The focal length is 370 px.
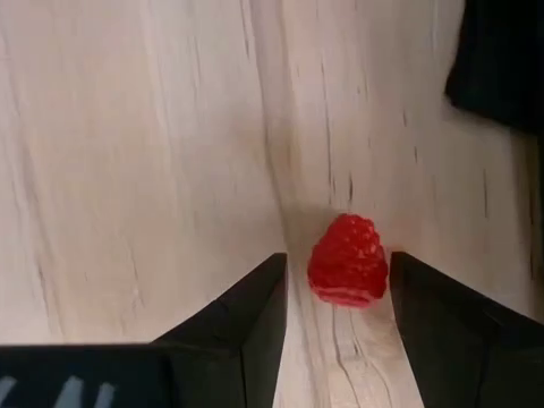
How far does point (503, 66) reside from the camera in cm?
9.3

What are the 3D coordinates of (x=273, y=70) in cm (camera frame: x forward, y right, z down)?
(11.4, 0.1, -4.1)

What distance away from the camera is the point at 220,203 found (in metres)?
0.12

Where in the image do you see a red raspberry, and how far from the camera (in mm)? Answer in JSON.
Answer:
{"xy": [348, 261], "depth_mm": 104}

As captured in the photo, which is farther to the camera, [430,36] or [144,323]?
[144,323]

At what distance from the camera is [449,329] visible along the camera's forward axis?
0.220 feet

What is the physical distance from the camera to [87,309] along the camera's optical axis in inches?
5.11

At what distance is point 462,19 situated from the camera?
10.4 cm

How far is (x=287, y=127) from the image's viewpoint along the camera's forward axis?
0.377ft

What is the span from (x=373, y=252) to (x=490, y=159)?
4.7cm

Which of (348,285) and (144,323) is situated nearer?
(348,285)

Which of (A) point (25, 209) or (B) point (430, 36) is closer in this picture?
(B) point (430, 36)

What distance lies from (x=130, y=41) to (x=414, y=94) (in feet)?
0.29

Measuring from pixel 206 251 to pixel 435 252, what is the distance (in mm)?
74

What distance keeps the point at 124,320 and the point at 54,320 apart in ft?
0.08

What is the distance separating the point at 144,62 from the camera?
118 mm

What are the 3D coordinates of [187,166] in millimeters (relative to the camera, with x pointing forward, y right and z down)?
(120, -26, -12)

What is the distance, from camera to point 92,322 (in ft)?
0.43
